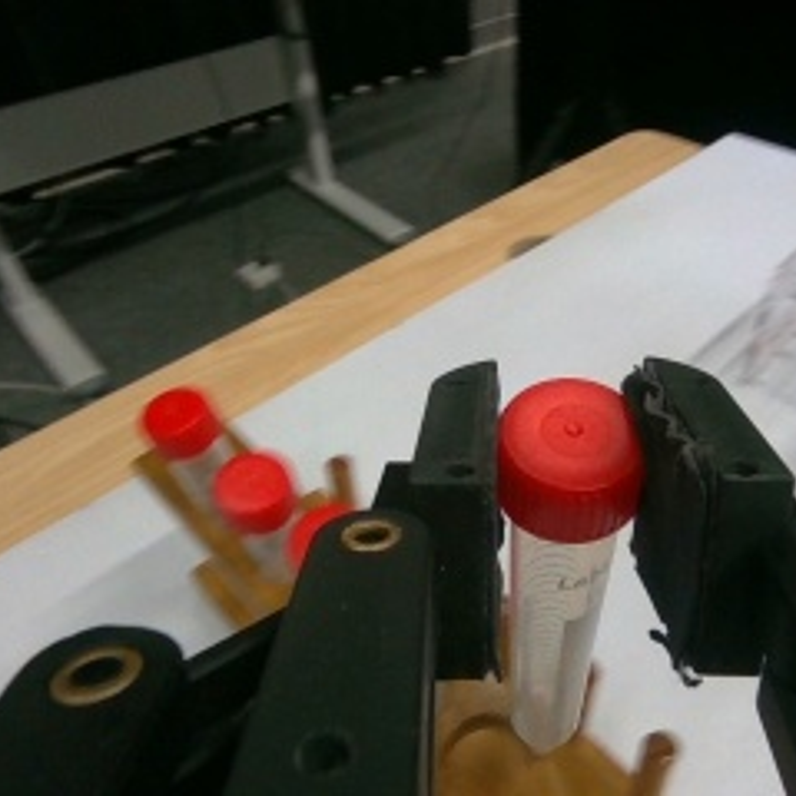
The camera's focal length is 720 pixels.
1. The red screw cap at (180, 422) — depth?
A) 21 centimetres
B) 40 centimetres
A) 21 centimetres
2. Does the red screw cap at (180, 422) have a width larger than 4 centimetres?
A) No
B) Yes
A) No
